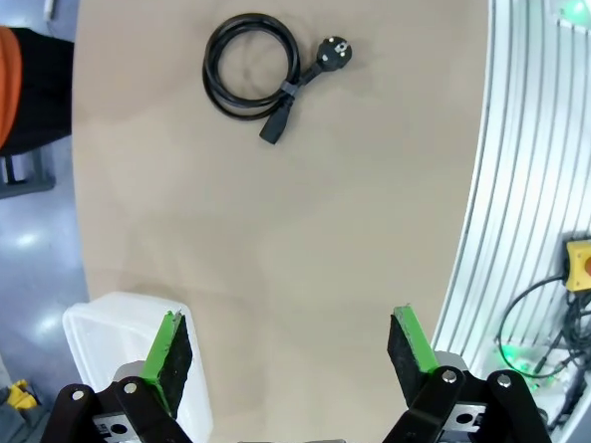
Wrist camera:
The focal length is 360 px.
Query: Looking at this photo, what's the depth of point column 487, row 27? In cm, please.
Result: 33.6
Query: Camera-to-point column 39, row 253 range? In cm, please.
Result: 191.0
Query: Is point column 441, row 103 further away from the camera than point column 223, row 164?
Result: no
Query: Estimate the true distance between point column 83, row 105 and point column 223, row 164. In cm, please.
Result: 27.3
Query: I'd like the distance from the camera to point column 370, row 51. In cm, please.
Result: 38.1
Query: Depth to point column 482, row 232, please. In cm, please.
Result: 54.5
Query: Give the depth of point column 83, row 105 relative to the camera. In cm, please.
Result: 49.1
